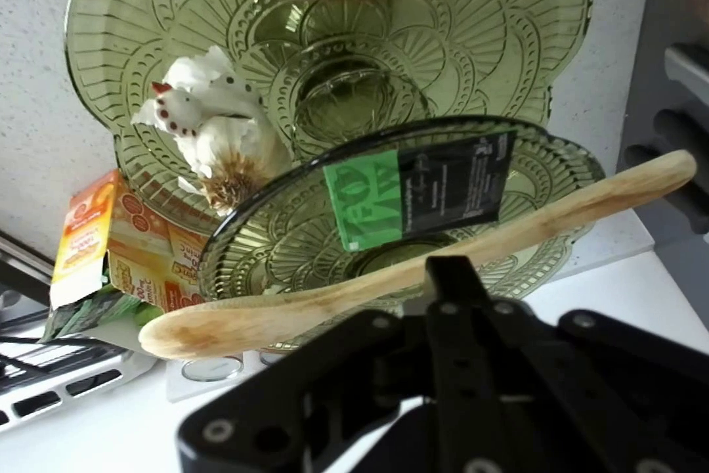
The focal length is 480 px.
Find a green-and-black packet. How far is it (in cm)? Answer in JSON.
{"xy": [419, 191], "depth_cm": 20.2}
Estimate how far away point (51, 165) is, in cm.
44.3
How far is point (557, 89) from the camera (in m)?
0.489
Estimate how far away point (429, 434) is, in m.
0.083
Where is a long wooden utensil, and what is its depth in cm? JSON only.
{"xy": [387, 281], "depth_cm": 24.1}
